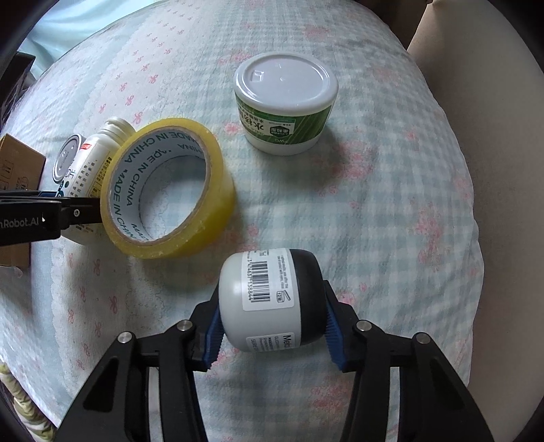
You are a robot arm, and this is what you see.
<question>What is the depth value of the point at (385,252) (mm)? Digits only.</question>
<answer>139</answer>
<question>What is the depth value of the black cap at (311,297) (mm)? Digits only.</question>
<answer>83</answer>
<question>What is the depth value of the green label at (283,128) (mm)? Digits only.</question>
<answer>116</answer>
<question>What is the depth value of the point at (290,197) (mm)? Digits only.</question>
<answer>145</answer>
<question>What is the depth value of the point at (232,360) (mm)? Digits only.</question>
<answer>127</answer>
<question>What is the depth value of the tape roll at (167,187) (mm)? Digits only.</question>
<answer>145</answer>
